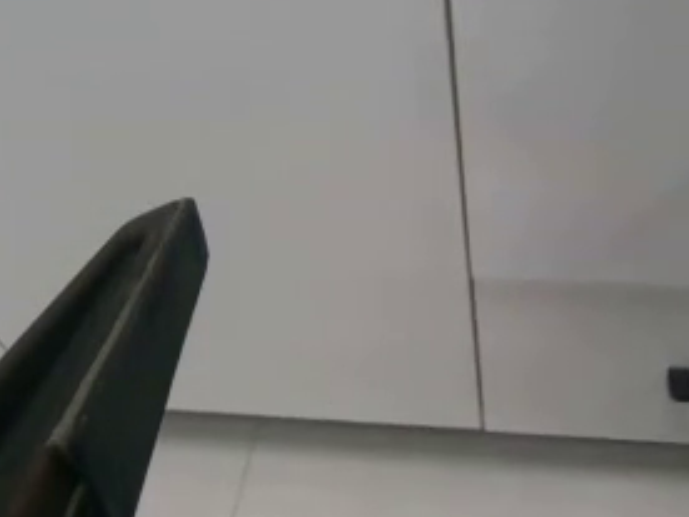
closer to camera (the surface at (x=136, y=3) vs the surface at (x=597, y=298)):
the surface at (x=136, y=3)
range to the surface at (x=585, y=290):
0.511 metres
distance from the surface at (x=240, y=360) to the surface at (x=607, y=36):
0.391 metres
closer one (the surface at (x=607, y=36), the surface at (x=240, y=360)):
the surface at (x=607, y=36)
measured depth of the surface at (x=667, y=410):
0.608 metres
